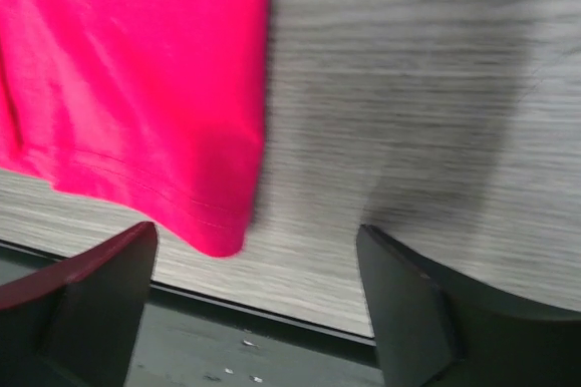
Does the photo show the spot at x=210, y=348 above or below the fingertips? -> below
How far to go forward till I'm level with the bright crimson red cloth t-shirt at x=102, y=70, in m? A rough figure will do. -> 0.06
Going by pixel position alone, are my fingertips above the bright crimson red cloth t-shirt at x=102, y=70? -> no
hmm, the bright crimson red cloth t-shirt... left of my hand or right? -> left
